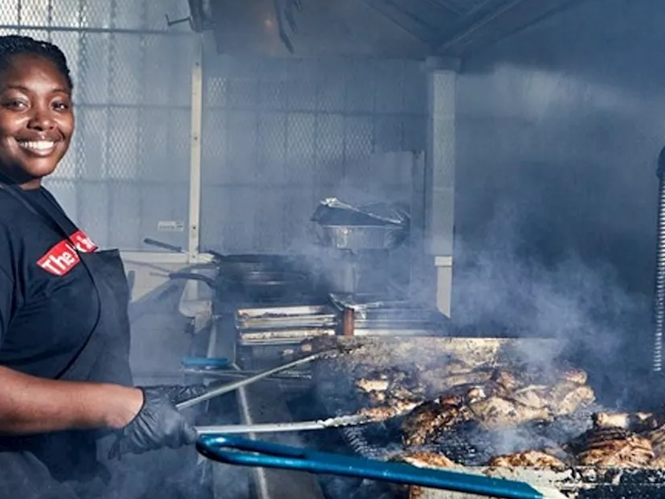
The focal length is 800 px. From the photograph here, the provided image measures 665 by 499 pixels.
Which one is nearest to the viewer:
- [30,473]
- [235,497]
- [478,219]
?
[30,473]

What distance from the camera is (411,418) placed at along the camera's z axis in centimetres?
224

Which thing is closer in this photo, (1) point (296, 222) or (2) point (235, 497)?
(2) point (235, 497)

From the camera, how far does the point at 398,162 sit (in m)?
8.22

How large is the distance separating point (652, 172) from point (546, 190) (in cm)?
108

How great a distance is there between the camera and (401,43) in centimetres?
479

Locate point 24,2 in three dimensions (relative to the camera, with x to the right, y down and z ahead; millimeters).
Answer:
(-3242, -2597, 8204)

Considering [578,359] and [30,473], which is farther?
[578,359]

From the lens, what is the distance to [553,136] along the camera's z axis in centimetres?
405

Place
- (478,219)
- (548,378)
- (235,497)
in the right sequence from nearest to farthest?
(235,497)
(548,378)
(478,219)

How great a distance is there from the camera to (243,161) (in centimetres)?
845

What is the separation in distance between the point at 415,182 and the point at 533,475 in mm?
5248

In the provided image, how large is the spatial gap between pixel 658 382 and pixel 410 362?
848 mm

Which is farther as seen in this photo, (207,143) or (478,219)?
(207,143)

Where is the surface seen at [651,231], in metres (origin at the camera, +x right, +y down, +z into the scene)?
(1.17, -0.07, 3.00)

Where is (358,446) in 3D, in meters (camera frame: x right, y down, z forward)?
(0.07, 0.53, 2.14)

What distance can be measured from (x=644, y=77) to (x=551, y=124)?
0.98m

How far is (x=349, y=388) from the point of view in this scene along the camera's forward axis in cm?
269

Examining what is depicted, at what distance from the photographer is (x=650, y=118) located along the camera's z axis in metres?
3.05

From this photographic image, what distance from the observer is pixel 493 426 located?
2301 millimetres

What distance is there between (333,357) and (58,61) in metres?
1.41

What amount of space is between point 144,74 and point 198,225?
1803 mm

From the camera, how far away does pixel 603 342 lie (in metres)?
3.22
